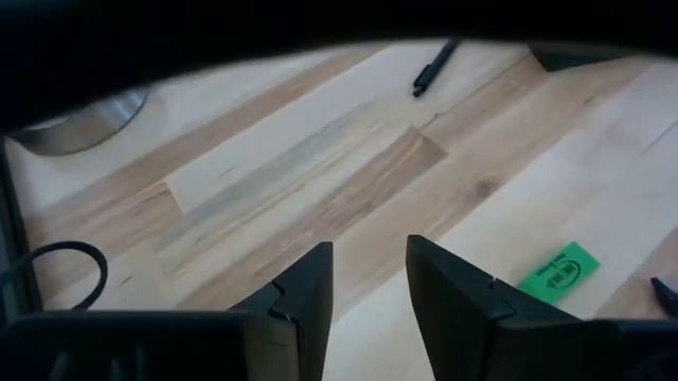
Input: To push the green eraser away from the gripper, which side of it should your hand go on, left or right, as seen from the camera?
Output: left
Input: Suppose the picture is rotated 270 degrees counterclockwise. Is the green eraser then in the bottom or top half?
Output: bottom
